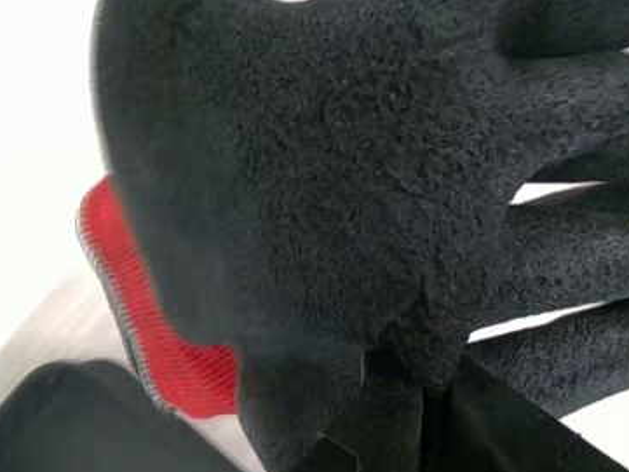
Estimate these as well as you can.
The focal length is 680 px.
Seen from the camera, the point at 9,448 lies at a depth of 15.6 inches.
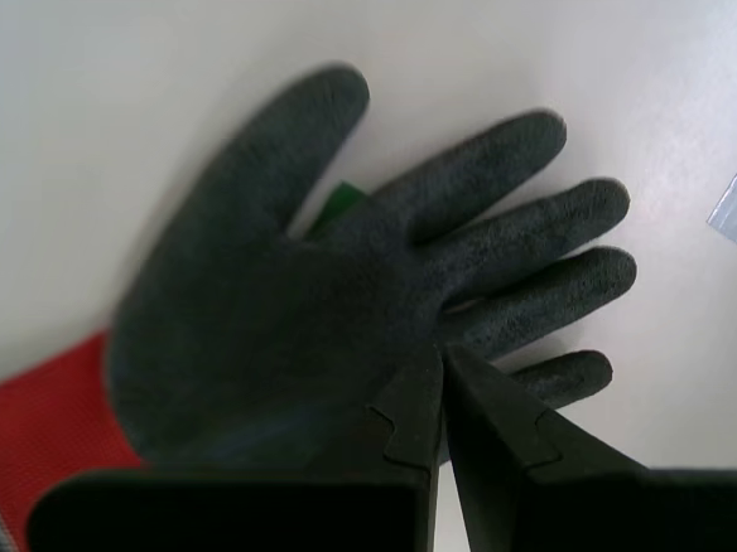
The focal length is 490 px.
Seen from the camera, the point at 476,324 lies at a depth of 6.6 inches.
